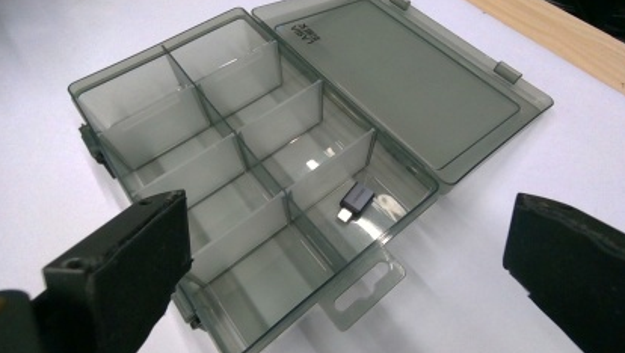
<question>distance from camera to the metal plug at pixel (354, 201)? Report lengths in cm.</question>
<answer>Roughly 20.1 cm</answer>
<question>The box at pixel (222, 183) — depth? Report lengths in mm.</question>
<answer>Roughly 212 mm</answer>
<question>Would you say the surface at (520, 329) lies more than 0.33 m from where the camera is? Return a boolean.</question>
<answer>False</answer>
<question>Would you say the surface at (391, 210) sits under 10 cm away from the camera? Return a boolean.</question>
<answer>False</answer>
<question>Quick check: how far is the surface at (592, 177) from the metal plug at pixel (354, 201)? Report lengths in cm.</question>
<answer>Roughly 16.2 cm</answer>
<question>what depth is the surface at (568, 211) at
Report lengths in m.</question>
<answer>Roughly 0.074 m</answer>
